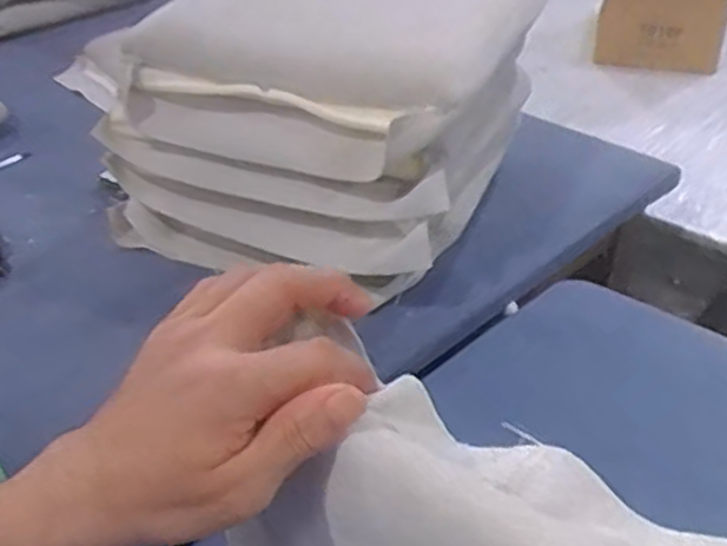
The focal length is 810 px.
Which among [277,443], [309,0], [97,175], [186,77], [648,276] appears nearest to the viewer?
[277,443]

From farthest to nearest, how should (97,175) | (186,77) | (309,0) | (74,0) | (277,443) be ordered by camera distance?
(74,0), (97,175), (309,0), (186,77), (277,443)

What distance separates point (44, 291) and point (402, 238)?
474 mm

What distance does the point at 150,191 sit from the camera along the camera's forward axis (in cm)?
102.0

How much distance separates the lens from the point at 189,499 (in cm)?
33.4

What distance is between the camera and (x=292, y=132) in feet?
2.989

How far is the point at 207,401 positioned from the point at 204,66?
28.37 inches

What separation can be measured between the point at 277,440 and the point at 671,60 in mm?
1784

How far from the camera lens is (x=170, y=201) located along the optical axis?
1.012m

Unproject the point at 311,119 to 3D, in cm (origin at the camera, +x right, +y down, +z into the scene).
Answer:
(-5.9, -17.3, 90.9)

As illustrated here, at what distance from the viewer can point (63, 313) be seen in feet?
3.283

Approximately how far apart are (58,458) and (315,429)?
0.122 metres

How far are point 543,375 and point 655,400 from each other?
0.435ft

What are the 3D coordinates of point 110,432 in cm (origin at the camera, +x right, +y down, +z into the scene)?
(-11.0, 6.9, 34.8)

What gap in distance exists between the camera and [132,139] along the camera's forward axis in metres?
0.996

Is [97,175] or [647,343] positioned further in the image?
[97,175]

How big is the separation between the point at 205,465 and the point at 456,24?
0.855 metres

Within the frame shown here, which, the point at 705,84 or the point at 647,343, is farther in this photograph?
the point at 705,84

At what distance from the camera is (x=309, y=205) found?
94.1 centimetres

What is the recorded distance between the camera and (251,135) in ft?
3.086

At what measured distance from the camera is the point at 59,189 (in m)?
1.211

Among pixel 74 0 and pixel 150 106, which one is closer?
pixel 150 106

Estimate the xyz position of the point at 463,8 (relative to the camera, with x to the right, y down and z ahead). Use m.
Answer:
(0.132, -0.350, 1.078)
